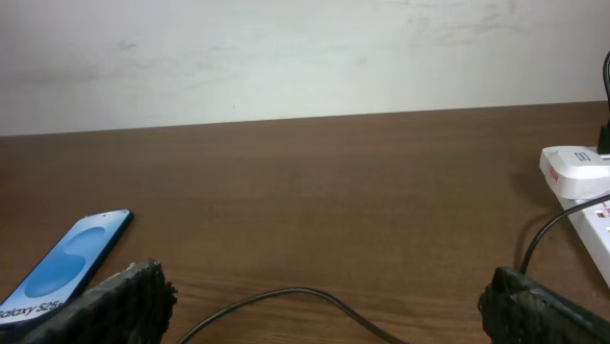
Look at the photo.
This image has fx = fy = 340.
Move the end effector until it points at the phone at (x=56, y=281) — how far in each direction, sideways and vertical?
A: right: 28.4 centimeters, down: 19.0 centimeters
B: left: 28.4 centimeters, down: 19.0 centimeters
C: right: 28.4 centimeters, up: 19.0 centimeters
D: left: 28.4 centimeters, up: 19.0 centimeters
B: left: 28.4 centimeters, down: 19.0 centimeters

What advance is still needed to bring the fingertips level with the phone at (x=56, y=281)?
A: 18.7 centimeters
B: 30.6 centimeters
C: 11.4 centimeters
A: 18.7 centimeters

